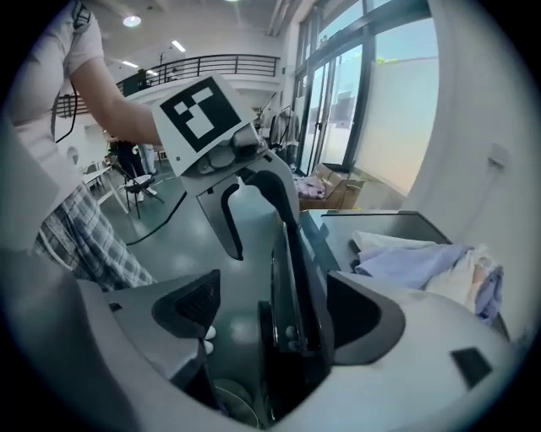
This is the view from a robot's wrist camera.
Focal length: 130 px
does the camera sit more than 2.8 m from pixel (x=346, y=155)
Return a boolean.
false
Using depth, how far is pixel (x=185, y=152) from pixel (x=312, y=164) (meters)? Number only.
2.60
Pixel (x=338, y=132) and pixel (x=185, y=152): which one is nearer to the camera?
pixel (x=185, y=152)
